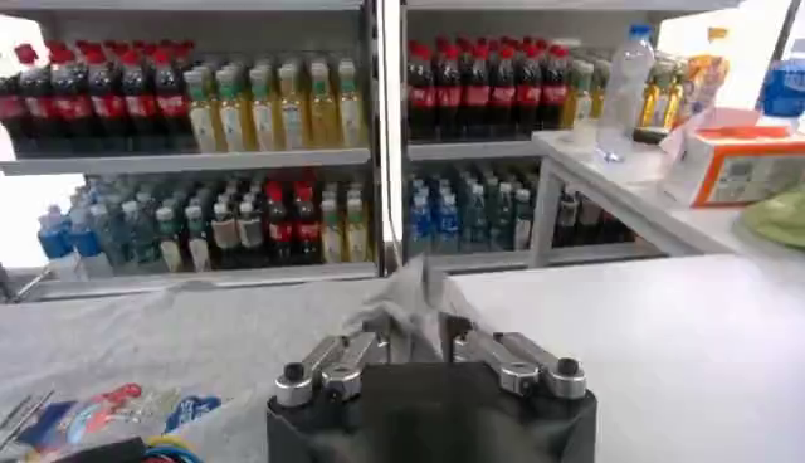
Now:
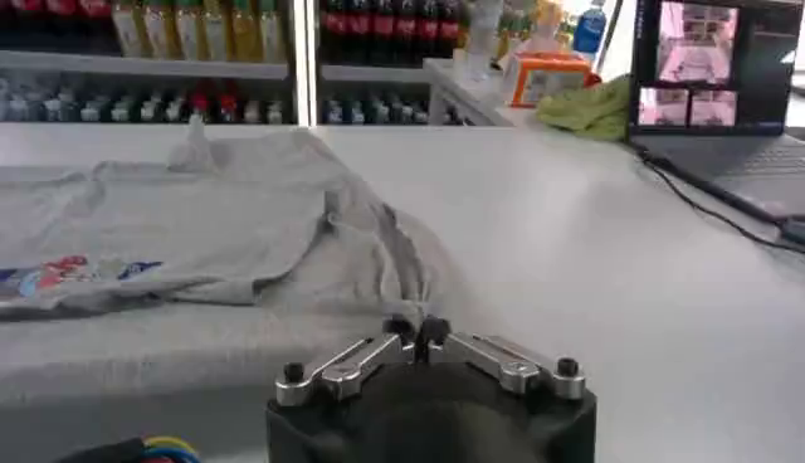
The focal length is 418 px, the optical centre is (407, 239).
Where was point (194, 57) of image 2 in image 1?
[269, 147]
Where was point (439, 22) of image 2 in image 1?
[543, 85]
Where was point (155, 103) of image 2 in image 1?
[229, 195]
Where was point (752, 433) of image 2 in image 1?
out of view
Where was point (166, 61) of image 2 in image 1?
[241, 153]
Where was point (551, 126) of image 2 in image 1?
[783, 245]
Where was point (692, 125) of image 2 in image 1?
out of view
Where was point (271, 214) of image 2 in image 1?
out of view
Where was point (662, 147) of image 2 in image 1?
out of view
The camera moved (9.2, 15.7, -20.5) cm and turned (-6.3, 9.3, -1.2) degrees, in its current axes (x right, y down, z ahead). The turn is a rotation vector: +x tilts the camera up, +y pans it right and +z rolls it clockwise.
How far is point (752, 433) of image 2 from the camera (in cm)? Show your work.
Match in image 1: out of view, so can't triangulate
Depth by eye ≈ 23.7 cm
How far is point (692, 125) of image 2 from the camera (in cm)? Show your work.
Match in image 1: out of view, so can't triangulate
Depth by eye ≈ 69.6 cm
